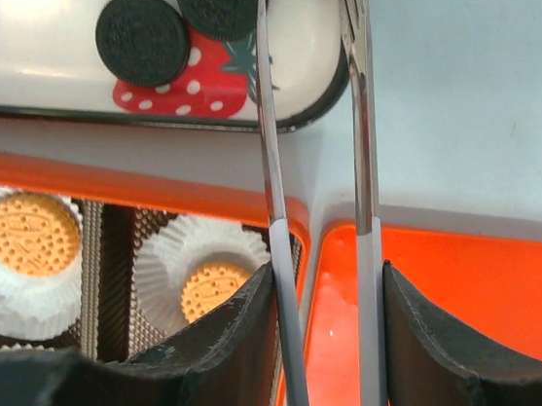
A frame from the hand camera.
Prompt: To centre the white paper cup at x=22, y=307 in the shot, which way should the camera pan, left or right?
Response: left

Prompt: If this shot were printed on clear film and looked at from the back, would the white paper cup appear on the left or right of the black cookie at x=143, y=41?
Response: right

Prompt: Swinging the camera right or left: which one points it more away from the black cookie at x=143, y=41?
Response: right

